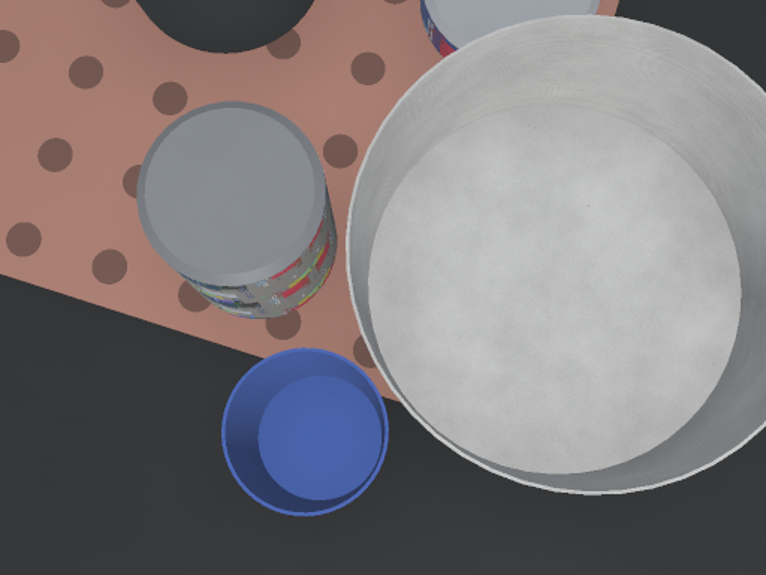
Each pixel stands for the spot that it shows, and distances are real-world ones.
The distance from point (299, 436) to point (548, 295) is 5 in.
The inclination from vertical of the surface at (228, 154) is 90°.
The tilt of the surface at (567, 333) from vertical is 90°.
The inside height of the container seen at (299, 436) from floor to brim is 4 in.
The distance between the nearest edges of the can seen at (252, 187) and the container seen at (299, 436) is 1 in.
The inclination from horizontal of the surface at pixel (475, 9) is 0°.
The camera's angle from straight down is 9°.
